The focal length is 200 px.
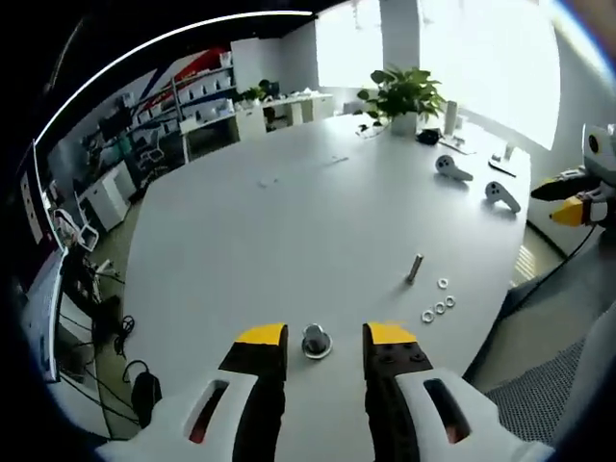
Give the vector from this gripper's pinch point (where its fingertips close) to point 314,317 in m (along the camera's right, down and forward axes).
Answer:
(-0.009, 0.060, 0.137)

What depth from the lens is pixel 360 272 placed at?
0.309m

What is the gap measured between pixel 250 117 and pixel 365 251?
296.8 centimetres

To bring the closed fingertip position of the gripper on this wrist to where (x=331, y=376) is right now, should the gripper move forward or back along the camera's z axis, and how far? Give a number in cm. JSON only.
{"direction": "forward", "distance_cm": 7.7}

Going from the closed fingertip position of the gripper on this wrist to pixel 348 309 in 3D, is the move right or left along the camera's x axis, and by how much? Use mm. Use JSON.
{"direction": "right", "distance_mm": 38}

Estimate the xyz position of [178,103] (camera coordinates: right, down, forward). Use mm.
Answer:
(-3604, -3294, 3310)

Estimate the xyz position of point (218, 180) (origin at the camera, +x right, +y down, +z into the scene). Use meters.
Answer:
(-0.346, -0.183, 0.600)

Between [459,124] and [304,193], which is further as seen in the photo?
[459,124]

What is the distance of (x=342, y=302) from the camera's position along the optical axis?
275 mm

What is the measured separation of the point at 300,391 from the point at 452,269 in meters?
0.297

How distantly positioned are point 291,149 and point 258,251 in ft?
1.740

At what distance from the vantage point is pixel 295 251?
35.1 centimetres

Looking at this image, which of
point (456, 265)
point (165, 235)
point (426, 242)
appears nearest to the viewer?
point (456, 265)

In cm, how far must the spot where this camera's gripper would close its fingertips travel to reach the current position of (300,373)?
14.4

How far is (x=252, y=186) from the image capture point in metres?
0.540

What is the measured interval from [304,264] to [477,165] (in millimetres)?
796

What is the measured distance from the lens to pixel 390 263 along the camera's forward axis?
12.48 inches

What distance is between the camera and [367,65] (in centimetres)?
247.3

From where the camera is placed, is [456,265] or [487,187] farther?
[487,187]

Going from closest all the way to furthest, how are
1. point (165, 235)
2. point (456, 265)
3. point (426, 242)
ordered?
point (456, 265) < point (426, 242) < point (165, 235)

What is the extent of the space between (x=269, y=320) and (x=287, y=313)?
27 millimetres

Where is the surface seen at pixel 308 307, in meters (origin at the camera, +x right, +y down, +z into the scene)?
(-0.020, 0.100, 0.273)

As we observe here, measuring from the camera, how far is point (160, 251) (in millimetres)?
372

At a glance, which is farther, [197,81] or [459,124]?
[197,81]

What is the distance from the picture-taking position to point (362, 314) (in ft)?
0.851

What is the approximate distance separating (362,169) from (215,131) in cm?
494.0

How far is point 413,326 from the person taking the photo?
9.31 inches
